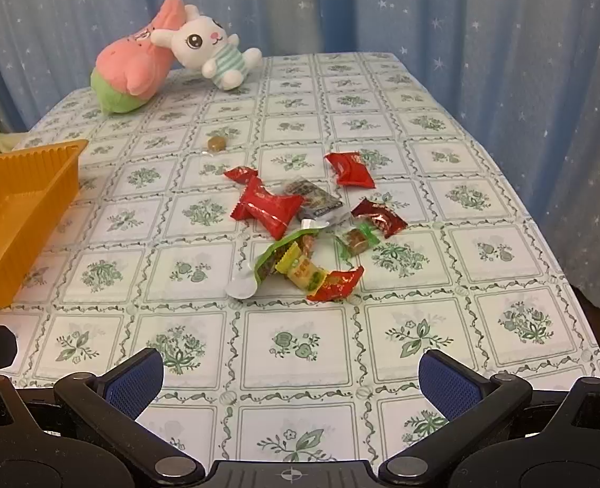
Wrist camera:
camera to the point at x=125, y=94 distance pls
(Unit: inches) A rough figure will do. Leave out the unit.
24

Work out how far the point at x=126, y=196 is from the camera's viewpoint. (Unit: inches) A rough figure will do. Leave out the unit.
19

How far is it from the point at x=126, y=196 over to the point at x=188, y=401? (Unit: inches) A rough figure will do. Leave out the unit.
12

Distance, the point at x=346, y=366 to the point at x=125, y=94? (Unit: inches) A rough figure will do. Leave out the unit.
23

For this image, is the camera closer to the point at x=188, y=401 or not, when compared with the point at x=42, y=221?
yes

I'd like the distance from the camera to the point at x=367, y=371. (Unit: inches) A rough figure will do. Leave out the unit.
12

Out of the point at x=346, y=366 and the point at x=294, y=3, which is closer in?
point at x=346, y=366

